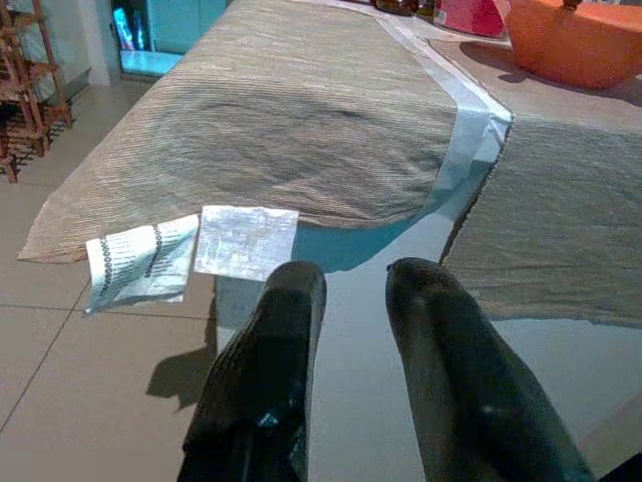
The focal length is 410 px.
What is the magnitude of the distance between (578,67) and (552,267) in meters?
0.177

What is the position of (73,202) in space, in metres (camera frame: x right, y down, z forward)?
(-0.159, -0.024, 0.253)

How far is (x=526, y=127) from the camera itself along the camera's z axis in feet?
0.919

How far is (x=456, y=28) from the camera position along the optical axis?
0.531m

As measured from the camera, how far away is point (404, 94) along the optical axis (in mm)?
270

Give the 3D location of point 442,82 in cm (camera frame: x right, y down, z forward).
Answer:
(8.9, -12.2, 31.4)

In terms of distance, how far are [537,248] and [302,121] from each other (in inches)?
9.51

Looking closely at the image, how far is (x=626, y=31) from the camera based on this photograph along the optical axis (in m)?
0.303

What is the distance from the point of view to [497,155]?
0.960 ft

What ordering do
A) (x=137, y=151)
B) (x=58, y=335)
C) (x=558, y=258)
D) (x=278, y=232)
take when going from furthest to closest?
(x=58, y=335), (x=558, y=258), (x=278, y=232), (x=137, y=151)

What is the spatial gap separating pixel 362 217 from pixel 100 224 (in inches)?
6.83

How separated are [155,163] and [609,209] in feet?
1.143

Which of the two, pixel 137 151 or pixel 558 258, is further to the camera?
pixel 558 258

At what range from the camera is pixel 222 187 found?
0.278m

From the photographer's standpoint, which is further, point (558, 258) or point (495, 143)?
point (558, 258)

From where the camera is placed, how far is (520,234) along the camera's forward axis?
0.347 meters

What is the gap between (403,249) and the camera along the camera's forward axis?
0.369 meters

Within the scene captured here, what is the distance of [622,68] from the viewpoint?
0.339m

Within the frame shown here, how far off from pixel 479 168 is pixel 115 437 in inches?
34.32

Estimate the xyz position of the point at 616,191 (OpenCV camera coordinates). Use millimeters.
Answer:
(228, -39, 319)

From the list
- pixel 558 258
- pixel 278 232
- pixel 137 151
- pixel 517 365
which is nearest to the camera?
pixel 517 365

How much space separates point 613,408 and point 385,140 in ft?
1.895

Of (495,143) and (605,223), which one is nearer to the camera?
(495,143)
